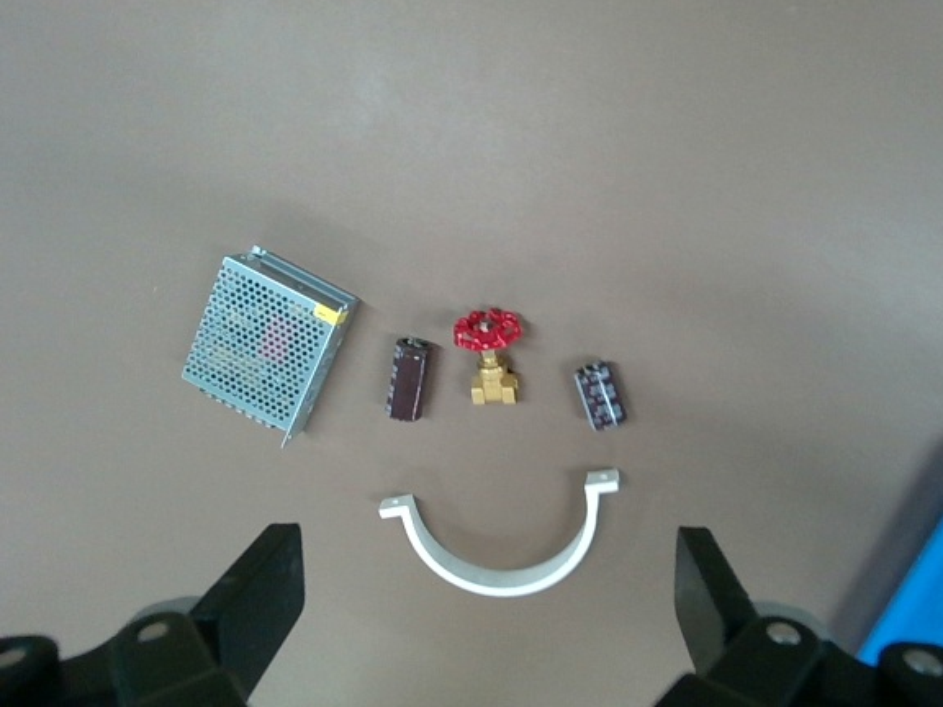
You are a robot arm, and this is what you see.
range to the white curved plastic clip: 538 millimetres
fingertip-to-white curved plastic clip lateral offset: 46 millimetres left
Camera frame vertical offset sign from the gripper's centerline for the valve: up
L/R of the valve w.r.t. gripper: left
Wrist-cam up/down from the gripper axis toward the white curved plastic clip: down
